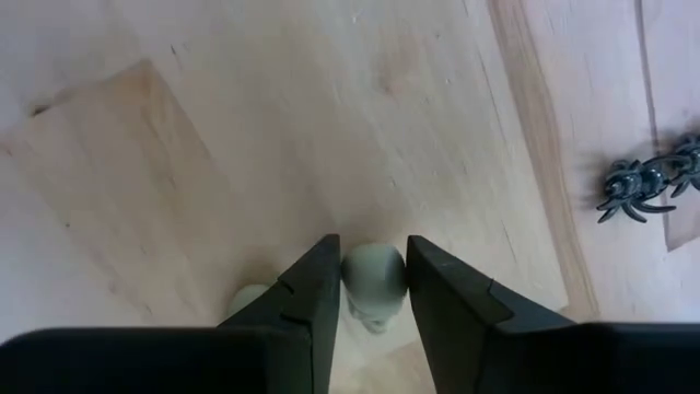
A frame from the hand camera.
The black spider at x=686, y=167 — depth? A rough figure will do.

121 millimeters.

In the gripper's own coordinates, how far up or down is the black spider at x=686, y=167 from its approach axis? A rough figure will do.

Up: 22 millimeters.

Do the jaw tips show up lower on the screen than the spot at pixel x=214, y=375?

No.

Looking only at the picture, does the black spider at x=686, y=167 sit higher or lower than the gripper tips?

Higher.

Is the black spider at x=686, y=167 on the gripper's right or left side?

Right.

